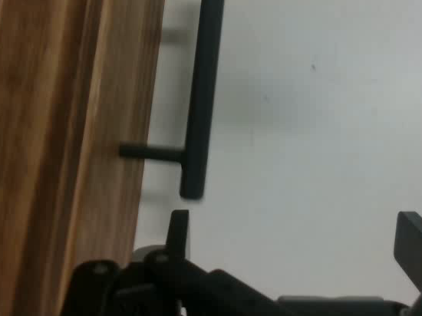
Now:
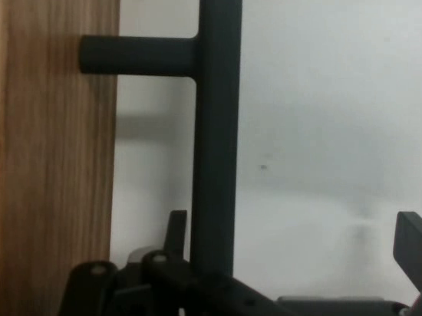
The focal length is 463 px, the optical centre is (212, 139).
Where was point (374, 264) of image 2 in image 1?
[384, 131]
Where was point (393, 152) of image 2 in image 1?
[400, 60]
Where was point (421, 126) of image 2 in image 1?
[419, 44]
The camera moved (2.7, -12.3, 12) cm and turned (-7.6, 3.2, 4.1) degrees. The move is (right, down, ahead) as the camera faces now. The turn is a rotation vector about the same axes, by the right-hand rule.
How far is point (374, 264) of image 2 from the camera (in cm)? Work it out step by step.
Same point in image 1: (384, 131)
Lens distortion: small
Corrected for the turn = (384, 131) rotated by (7.6, -3.2, -4.1) degrees = (354, 58)
Shift in y = 58 - 264 = -206 px
Pixels from centre = 58 - 139 = -81 px
Depth = (focal length * move down - pixels from centre * move ahead) / shift = (463 * (-12.3) - (-81) * 12) / (-206) = (-5694.9 - (-972)) / (-206) = -4722.9 / (-206) = 22.9 cm
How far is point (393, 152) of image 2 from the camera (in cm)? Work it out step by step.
Same point in image 1: (400, 60)
Lens distortion: small
Corrected for the turn = (400, 60) rotated by (7.6, -3.2, -4.1) degrees = (368, -15)
Shift in y = -15 - 152 = -167 px
Pixels from centre = -15 - 139 = -154 px
Depth = (focal length * move down - pixels from centre * move ahead) / shift = (463 * (-12.3) - (-154) * 12) / (-167) = (-5694.9 - (-1848)) / (-167) = -3846.9 / (-167) = 23.0 cm
